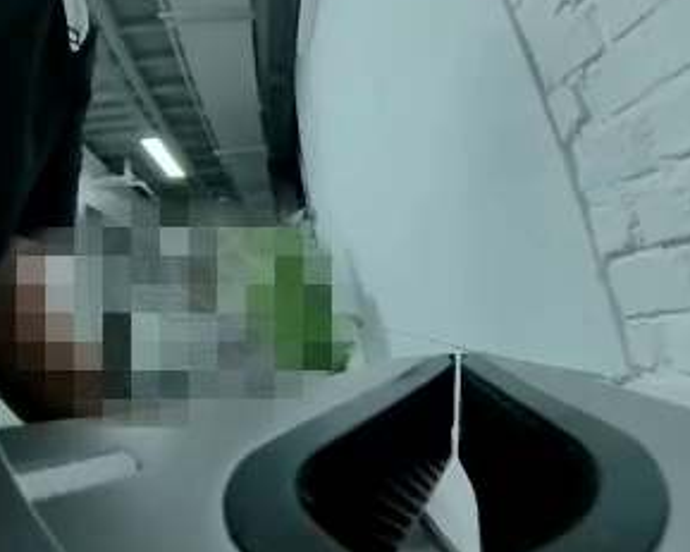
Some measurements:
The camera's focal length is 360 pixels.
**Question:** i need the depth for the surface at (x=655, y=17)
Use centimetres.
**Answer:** Looks like 15.8 centimetres.

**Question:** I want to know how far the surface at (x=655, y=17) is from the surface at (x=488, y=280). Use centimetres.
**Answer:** Somewhere around 43.6 centimetres.

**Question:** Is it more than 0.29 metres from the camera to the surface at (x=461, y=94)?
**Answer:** yes

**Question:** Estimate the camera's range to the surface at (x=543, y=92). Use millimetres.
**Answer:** It's roughly 314 millimetres from the lens.

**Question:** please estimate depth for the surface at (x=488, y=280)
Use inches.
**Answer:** 21.3 inches, roughly.

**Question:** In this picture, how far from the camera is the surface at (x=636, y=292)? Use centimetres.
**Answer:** 26.5 centimetres from the camera.

